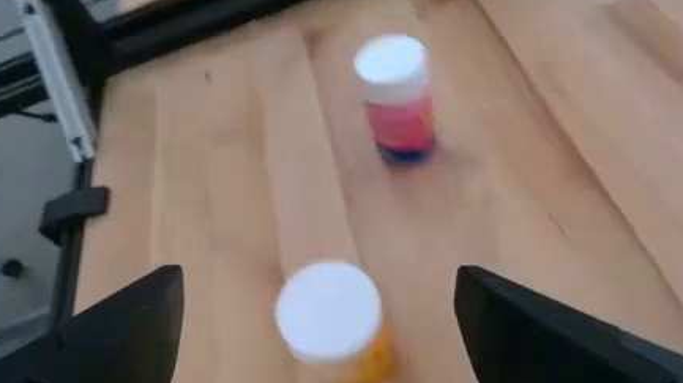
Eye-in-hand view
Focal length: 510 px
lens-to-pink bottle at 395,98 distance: 0.286 meters
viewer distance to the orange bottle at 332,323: 0.212 meters
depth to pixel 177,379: 0.282 meters
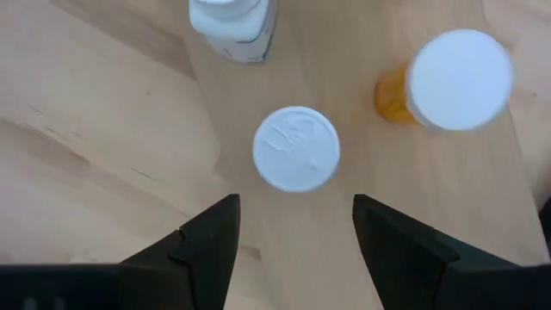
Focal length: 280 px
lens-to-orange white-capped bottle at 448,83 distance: 0.125 meters
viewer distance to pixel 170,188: 0.255 meters
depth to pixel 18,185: 0.263 meters
